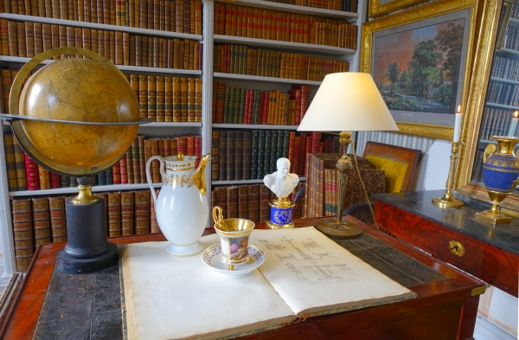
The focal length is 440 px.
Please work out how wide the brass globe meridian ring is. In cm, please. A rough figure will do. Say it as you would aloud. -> Twenty-nine centimetres
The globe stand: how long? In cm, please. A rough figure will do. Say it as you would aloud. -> Twenty-three centimetres
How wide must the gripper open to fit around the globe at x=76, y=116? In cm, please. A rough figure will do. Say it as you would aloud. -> Twenty-nine centimetres
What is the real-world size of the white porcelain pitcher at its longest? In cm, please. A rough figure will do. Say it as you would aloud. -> Twenty-five centimetres
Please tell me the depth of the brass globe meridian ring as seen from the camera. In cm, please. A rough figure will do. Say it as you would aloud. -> Ninety-four centimetres
